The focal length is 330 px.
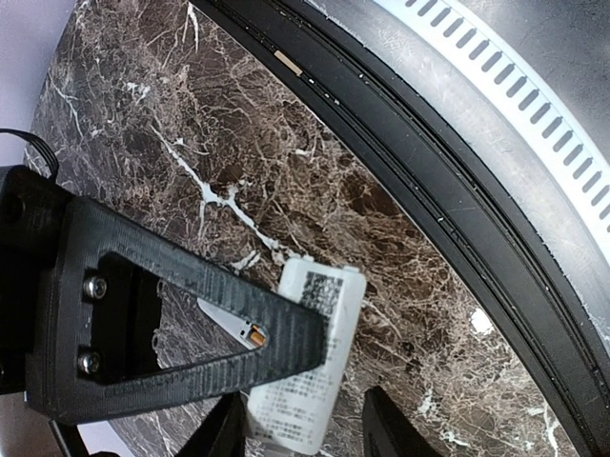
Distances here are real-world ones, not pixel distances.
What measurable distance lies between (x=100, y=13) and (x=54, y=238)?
41.6cm

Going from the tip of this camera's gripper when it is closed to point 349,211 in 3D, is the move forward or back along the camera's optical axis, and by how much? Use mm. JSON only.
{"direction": "forward", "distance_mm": 130}

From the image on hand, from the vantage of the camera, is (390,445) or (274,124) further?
(274,124)

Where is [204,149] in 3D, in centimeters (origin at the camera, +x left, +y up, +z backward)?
(7.9, 6.8, -26.7)

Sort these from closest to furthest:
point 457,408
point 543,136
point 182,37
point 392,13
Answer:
point 543,136
point 392,13
point 457,408
point 182,37

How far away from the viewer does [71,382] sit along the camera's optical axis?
6.6 centimetres

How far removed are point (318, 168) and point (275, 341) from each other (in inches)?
6.44

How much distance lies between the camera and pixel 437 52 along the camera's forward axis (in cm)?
17.2

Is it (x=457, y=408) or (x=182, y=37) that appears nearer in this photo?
(x=457, y=408)

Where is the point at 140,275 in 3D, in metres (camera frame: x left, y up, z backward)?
(0.051, -0.015, -0.098)

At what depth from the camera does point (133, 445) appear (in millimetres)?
491

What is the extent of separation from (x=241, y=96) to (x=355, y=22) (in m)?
0.104

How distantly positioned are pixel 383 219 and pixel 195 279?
0.158 m

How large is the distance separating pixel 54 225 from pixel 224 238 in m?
0.202

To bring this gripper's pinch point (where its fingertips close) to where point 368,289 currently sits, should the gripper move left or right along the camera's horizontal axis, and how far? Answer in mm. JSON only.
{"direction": "right", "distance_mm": 48}

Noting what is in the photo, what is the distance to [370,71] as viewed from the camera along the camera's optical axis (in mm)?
196

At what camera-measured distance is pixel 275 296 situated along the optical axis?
0.083 meters

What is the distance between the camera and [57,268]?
0.071 meters

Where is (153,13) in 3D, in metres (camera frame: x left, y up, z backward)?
(0.149, 0.226, -0.268)

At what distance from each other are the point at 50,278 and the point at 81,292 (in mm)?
10

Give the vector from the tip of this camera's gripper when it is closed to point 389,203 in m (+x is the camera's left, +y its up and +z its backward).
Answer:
(-0.058, 0.071, -0.117)

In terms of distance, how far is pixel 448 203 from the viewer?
7.56 inches

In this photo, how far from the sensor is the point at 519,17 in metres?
0.142

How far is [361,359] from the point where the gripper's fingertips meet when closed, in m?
0.162

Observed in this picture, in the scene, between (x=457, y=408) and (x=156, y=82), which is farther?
(x=156, y=82)

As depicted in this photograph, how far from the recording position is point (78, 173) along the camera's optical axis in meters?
0.372

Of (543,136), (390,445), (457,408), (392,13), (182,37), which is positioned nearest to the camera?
(390,445)
